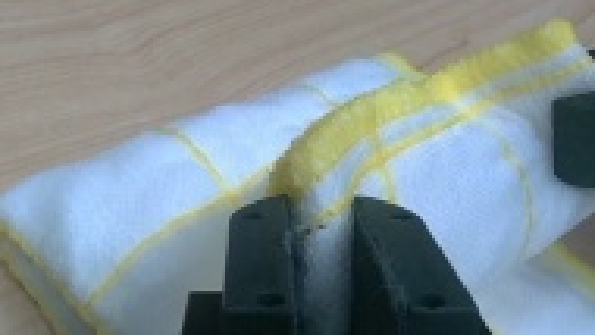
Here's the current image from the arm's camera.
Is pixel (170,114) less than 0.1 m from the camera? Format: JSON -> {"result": false}
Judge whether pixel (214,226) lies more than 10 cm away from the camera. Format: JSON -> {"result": true}
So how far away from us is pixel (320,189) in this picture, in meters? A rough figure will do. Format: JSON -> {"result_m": 0.10}
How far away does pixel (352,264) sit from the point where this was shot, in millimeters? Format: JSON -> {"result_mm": 99}
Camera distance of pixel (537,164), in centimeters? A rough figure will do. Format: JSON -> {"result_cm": 16}
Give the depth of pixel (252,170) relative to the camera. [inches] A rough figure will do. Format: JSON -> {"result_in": 7}
